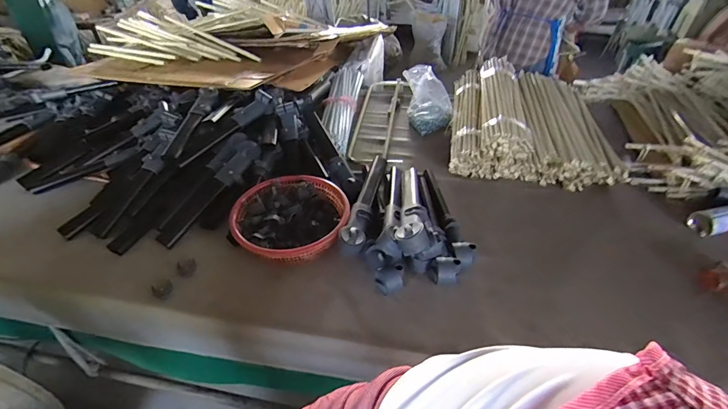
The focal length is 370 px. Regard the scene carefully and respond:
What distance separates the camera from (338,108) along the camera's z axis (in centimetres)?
146.2

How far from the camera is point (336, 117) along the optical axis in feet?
4.597

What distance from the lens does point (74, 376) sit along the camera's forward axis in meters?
1.338

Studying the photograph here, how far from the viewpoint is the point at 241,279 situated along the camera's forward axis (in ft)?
3.073

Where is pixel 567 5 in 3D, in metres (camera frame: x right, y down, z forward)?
(0.941, -0.922, 1.709)

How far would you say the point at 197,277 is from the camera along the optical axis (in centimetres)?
93.5

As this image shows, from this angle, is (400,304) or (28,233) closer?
(400,304)

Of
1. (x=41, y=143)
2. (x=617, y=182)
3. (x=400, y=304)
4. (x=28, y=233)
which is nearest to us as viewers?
(x=400, y=304)

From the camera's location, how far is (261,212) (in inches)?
39.64

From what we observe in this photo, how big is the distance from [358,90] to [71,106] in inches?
47.93

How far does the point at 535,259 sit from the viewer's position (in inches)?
39.54

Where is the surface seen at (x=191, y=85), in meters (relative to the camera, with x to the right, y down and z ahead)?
(-0.650, -0.450, 1.394)

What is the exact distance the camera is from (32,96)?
163.6 centimetres

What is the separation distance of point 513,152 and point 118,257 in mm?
1179

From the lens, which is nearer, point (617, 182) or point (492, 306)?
point (492, 306)

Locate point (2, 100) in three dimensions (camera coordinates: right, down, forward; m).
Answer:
(-1.589, -0.458, 1.626)

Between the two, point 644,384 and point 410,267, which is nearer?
point 644,384

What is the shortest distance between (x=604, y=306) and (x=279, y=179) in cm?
87.5

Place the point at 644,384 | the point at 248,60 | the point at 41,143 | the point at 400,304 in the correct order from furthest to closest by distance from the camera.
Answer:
1. the point at 248,60
2. the point at 41,143
3. the point at 400,304
4. the point at 644,384

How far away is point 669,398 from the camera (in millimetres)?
158

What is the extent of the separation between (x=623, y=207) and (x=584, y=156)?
200mm

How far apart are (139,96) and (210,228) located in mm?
905

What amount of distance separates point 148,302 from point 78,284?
20.6cm
